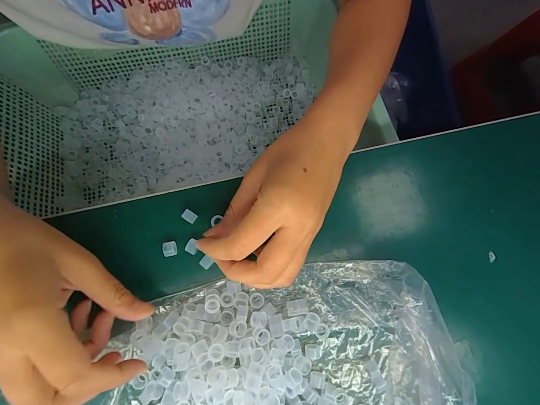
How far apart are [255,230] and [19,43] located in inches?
15.54

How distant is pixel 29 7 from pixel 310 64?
1.049 feet

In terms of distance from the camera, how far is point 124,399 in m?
0.218

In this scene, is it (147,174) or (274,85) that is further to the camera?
(274,85)

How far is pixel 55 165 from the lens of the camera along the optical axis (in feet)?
1.192

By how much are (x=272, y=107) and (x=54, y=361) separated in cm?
36.7

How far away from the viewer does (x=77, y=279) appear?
18.9 centimetres

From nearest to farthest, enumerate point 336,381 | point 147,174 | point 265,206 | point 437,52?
point 265,206, point 336,381, point 147,174, point 437,52

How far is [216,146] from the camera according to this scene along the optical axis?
37.0 centimetres

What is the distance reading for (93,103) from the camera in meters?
0.396

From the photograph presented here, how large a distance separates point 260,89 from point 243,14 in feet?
0.375

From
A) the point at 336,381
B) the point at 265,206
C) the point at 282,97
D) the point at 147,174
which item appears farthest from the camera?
the point at 282,97

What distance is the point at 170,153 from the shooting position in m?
0.367

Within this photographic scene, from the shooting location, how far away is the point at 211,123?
1.252 ft

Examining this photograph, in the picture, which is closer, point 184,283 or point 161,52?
point 184,283

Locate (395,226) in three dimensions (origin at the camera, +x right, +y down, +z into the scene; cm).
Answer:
(39.2, 7.3, 86.1)

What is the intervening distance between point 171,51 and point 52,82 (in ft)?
0.551

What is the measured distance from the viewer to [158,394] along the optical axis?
0.679 ft

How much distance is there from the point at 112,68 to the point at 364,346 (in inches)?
18.18

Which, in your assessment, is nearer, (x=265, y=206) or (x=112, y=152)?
(x=265, y=206)

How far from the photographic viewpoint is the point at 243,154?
36.9 cm

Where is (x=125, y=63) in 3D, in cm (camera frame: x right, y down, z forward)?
(-20.4, -19.6, 39.0)

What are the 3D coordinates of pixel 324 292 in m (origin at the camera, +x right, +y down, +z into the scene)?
(0.046, 0.077, 0.236)
